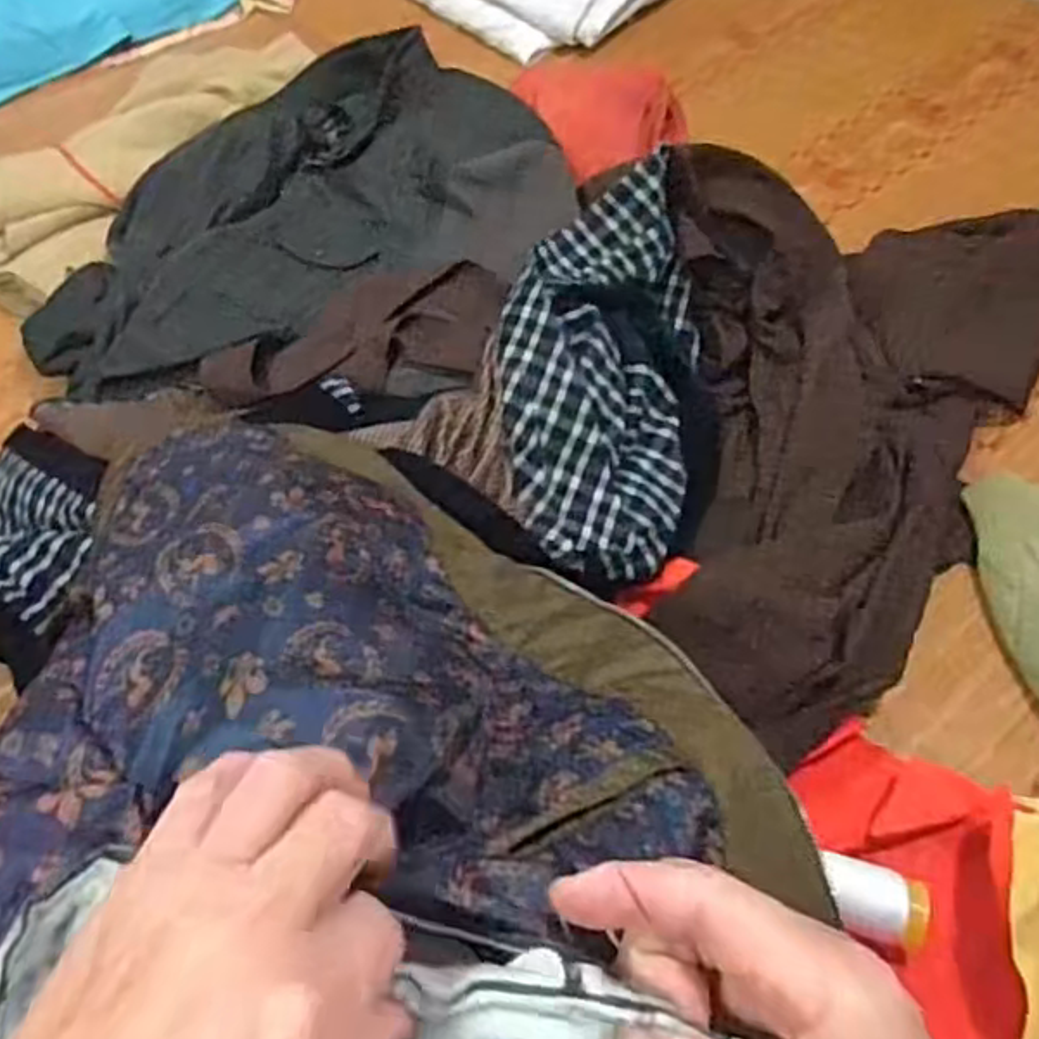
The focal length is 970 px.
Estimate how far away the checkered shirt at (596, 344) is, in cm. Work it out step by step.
Edges: (594, 196), (648, 582)
True span ≈ 30.5 cm
Span in the image = √((648 − 594)² + (582 − 196)²) = 390 px
Depth = focal length × true span ÷ span in the image = 970 × 30.5 ÷ 390 = 75.9 cm
